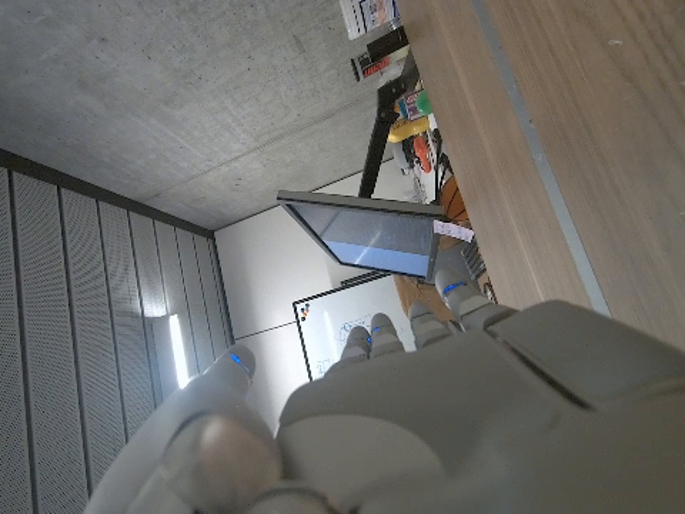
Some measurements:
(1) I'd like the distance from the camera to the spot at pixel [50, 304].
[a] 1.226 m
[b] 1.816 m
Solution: [a] 1.226 m
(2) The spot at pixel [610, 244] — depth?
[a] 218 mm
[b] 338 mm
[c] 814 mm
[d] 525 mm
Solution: [a] 218 mm
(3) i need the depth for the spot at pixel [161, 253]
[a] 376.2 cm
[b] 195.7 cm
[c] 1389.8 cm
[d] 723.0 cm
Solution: [b] 195.7 cm
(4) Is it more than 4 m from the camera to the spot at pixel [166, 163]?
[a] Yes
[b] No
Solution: [b] No
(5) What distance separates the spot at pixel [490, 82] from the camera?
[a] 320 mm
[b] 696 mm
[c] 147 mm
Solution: [a] 320 mm
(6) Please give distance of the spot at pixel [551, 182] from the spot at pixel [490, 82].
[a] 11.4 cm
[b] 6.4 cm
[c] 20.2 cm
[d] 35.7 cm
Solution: [a] 11.4 cm
